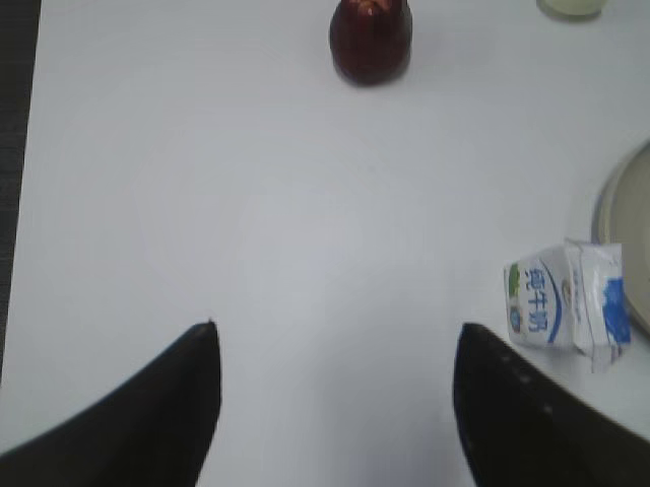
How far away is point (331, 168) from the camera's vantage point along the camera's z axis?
39.7cm

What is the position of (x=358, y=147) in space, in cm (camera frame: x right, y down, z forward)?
(2.4, -6.6, 40.3)

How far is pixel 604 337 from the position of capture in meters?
0.250

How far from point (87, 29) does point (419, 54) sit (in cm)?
29.2

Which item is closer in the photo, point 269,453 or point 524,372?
point 524,372

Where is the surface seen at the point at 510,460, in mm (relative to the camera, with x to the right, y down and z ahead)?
(32, 40, 88)

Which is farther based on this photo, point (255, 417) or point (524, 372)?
point (255, 417)

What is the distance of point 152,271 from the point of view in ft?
1.222

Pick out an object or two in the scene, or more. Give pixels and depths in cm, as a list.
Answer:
- plate (616,198): 37.1 cm
- milk (566,305): 26.6 cm

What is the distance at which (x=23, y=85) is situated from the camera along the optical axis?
1233mm

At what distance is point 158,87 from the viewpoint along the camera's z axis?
1.389 feet

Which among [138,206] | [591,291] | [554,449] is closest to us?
[554,449]

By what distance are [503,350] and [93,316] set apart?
333 mm

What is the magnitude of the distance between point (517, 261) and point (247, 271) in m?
0.192

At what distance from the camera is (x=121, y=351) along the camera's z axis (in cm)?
35.4

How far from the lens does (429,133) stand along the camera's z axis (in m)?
0.405

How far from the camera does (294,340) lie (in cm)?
35.6
